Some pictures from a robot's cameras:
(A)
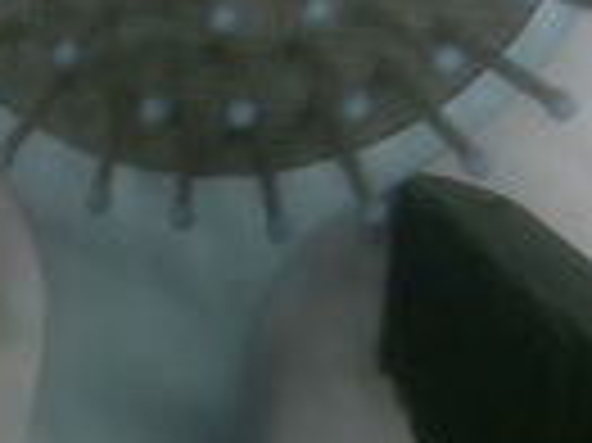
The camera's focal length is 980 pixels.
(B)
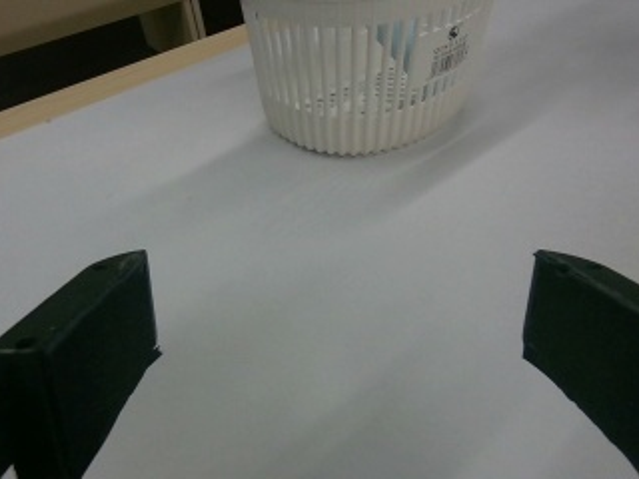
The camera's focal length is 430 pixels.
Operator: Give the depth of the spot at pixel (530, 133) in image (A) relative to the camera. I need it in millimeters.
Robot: 113mm
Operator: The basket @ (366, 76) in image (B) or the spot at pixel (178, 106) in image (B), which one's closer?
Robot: The basket @ (366, 76) in image (B)
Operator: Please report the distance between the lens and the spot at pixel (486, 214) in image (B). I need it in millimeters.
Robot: 245mm
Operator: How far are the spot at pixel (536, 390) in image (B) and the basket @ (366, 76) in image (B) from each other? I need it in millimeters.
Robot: 178mm
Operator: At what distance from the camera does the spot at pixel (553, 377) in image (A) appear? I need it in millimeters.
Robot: 75mm
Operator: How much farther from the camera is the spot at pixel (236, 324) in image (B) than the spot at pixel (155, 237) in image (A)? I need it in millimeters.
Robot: 106mm
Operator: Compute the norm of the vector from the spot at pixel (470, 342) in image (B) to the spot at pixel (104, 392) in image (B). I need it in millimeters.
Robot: 155mm
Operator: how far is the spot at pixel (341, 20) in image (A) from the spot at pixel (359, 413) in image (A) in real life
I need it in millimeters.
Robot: 50mm
